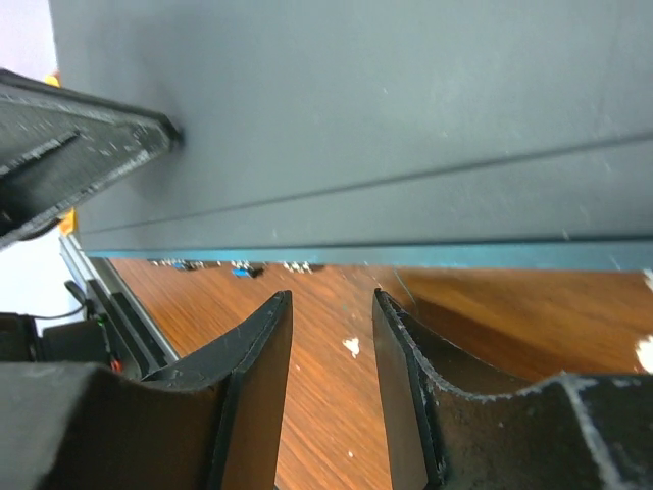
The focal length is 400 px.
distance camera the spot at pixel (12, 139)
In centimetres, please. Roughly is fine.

Somewhere near 16 cm.

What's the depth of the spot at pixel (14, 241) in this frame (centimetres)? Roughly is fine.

Close to 17 cm.

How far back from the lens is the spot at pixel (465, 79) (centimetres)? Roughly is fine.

It's about 8 cm away.

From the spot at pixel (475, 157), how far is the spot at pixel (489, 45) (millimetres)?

Looks like 21 mm.

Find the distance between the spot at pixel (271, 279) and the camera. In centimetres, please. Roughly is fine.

The depth is 22 cm.

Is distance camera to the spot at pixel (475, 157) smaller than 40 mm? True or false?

false

